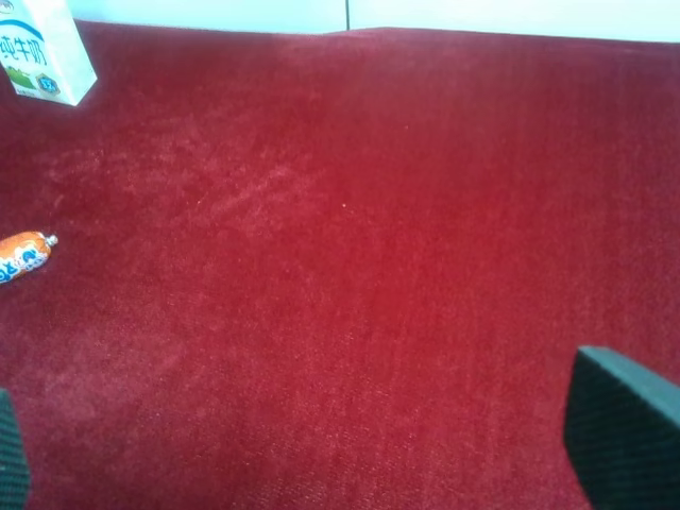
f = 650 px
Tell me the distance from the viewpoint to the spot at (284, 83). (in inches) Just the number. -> 23.6
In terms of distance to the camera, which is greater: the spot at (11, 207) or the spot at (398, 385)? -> spot at (11, 207)
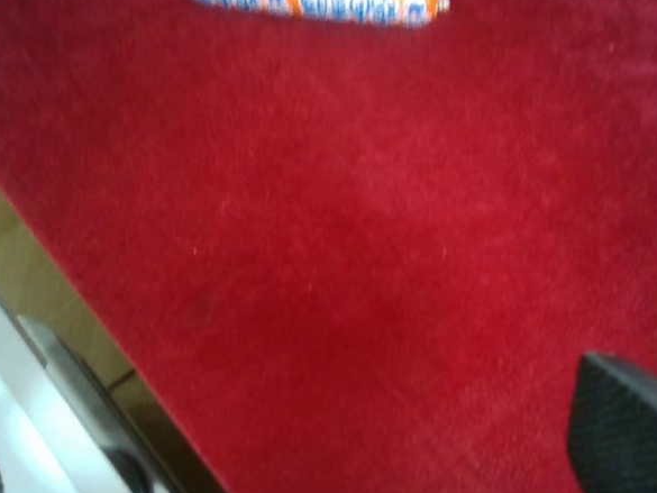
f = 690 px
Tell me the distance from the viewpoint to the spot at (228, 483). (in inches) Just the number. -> 13.2
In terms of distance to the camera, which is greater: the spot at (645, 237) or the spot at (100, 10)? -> spot at (100, 10)
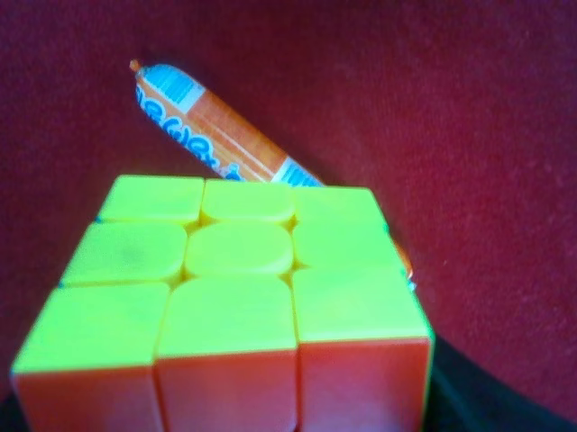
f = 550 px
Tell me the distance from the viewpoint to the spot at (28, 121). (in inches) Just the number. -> 10.5
